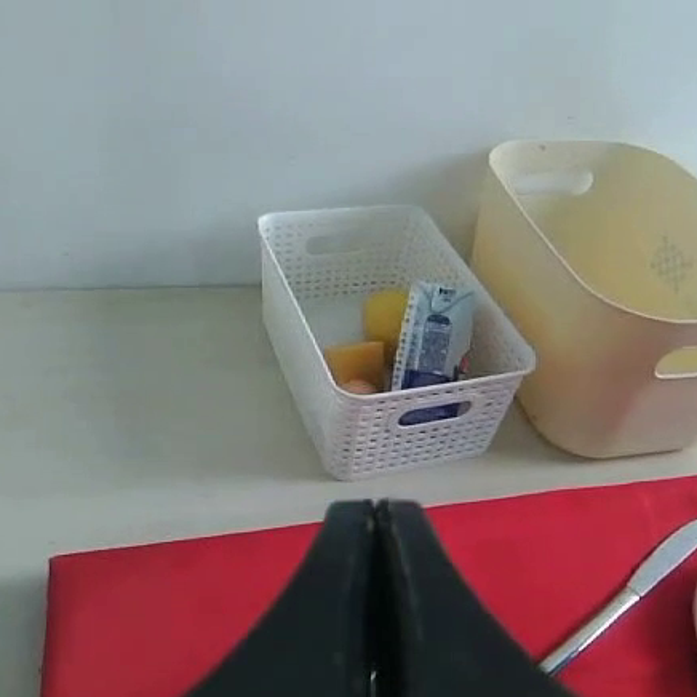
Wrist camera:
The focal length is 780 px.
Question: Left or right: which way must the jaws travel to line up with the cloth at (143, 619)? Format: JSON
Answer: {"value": "left"}

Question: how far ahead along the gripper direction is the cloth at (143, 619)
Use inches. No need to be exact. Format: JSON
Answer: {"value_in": 10}

